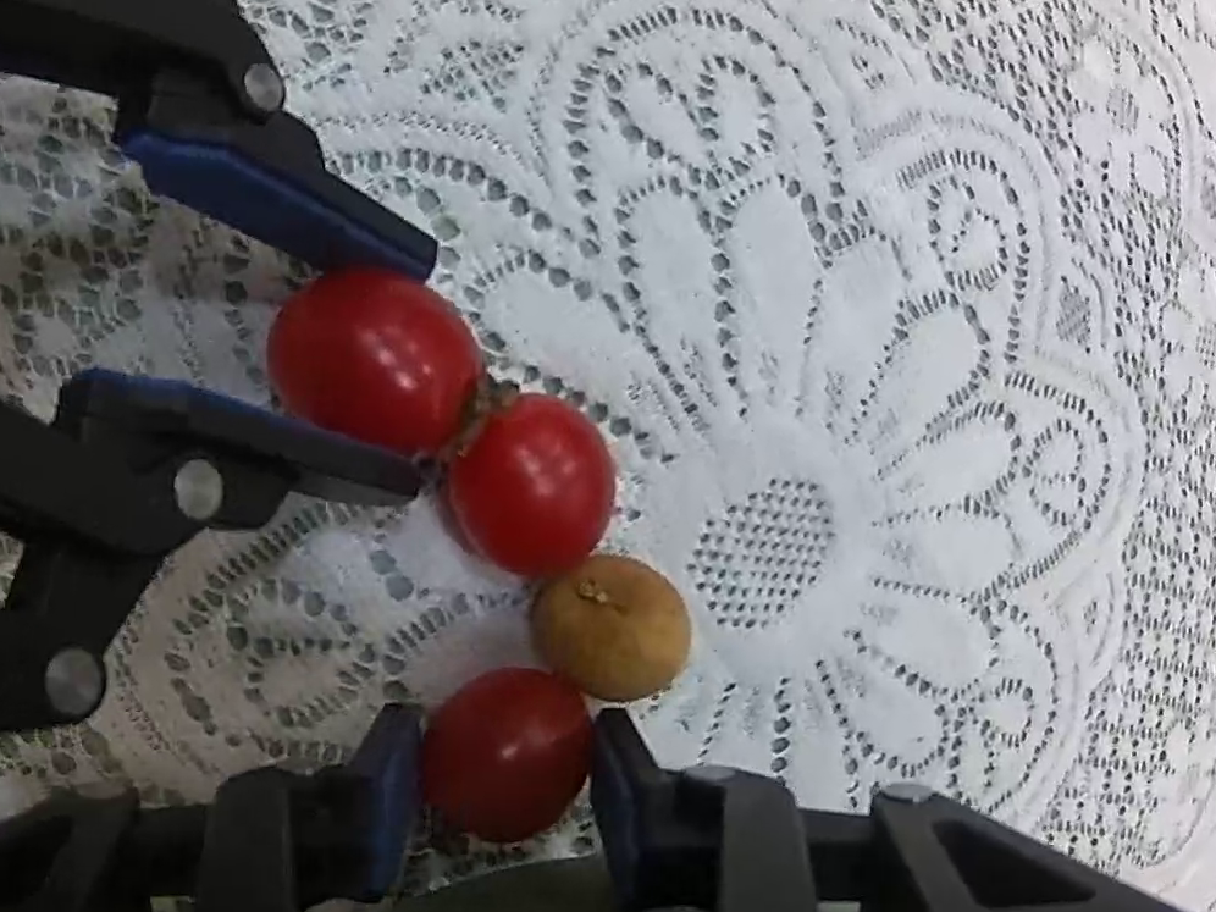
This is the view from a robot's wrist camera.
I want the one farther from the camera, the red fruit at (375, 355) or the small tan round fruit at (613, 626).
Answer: the small tan round fruit
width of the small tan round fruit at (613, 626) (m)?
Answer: around 0.028 m
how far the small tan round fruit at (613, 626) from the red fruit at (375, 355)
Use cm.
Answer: around 6.1 cm
